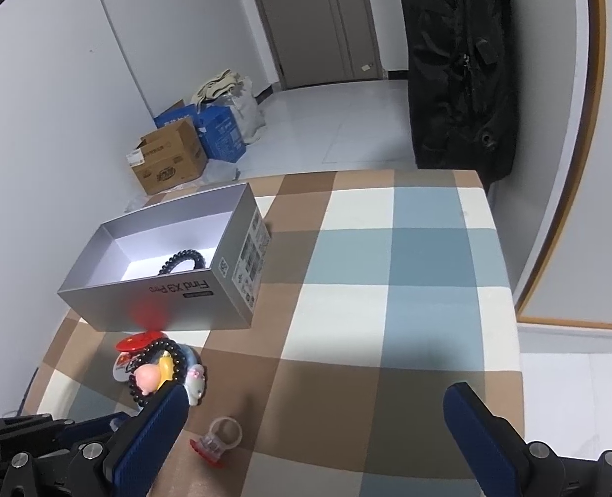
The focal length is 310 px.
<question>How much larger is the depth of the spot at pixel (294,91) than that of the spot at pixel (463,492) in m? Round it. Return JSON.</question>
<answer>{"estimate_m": 2.16}</answer>
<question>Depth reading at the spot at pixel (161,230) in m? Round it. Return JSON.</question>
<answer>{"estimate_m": 0.28}</answer>
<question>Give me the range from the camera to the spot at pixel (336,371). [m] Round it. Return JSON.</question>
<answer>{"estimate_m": 0.17}</answer>
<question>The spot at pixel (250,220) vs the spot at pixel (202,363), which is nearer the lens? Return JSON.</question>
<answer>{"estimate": "spot at pixel (202,363)"}</answer>
